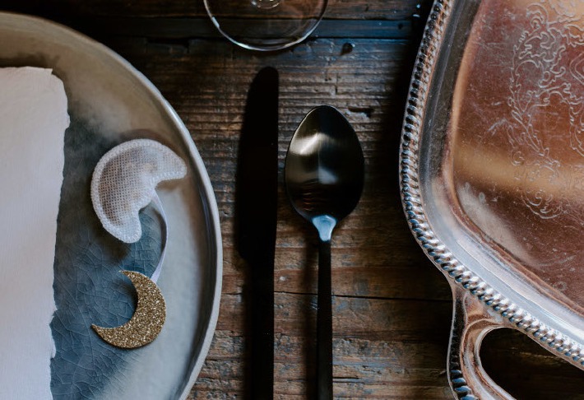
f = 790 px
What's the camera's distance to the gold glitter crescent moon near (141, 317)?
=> About 42.9 cm.
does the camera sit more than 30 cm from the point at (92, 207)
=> Yes.
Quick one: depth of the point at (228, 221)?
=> The camera is 45.7 cm from the point at (228, 221).
